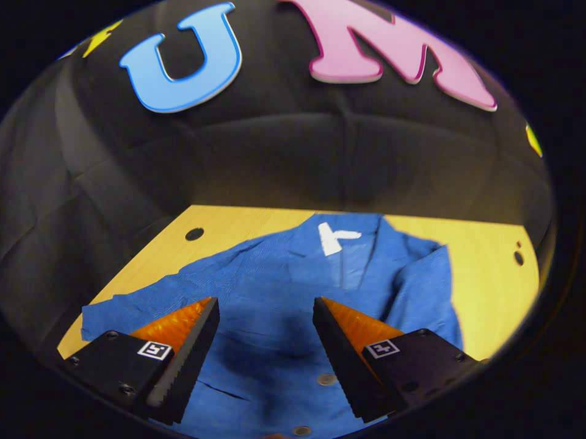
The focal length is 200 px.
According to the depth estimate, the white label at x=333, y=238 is 38.3 cm from the camera.
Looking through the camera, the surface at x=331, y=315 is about 11.7 cm away.
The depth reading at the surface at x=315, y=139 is 34.3 cm.
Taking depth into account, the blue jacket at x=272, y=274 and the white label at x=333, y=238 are 14.7 cm apart.
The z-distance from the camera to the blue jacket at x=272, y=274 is 31.5 cm.
